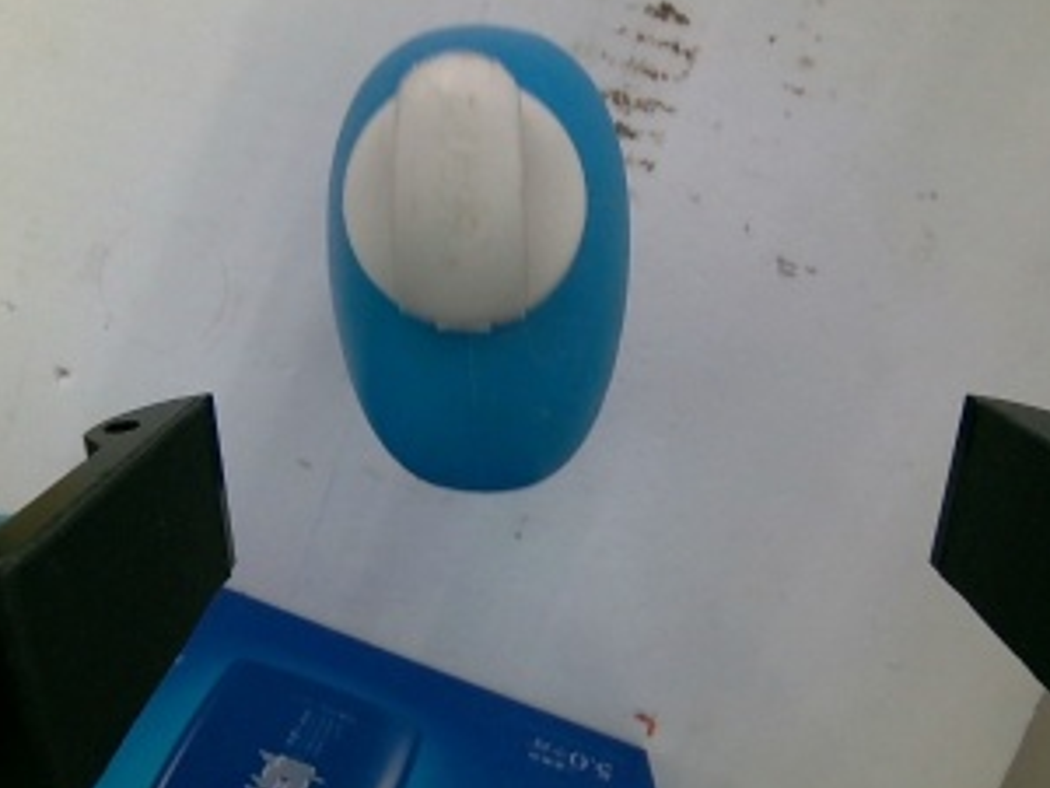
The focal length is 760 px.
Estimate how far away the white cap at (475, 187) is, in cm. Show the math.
Real size ≈ 3.1 cm
Endpoints: (381, 289), (548, 109)
Size in the image = √((548 - 381)² + (289 - 109)²) = 246 px
Distance from the camera = focal length × real size / size in the image = 760 × 3.1 / 246 = 9.6 cm
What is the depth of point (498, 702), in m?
0.296
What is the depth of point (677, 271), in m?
0.286
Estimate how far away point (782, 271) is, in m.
0.285
